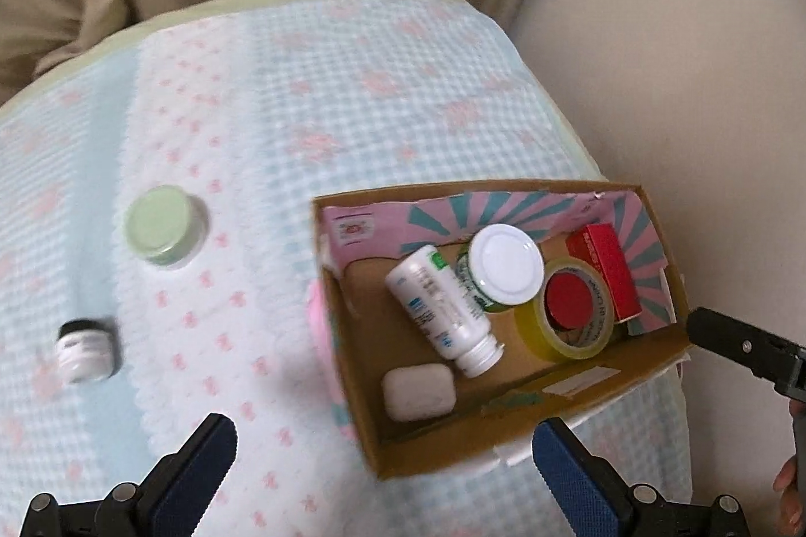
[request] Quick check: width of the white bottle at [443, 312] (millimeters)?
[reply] 50 millimeters.
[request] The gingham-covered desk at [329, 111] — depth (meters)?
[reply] 0.35 meters.
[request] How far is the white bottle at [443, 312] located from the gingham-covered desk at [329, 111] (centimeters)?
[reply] 27 centimeters.
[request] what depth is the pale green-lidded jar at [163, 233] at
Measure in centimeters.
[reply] 26 centimeters.
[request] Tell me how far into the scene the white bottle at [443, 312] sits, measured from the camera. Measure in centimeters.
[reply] 28 centimeters.
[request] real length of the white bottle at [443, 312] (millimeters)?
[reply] 115 millimeters.
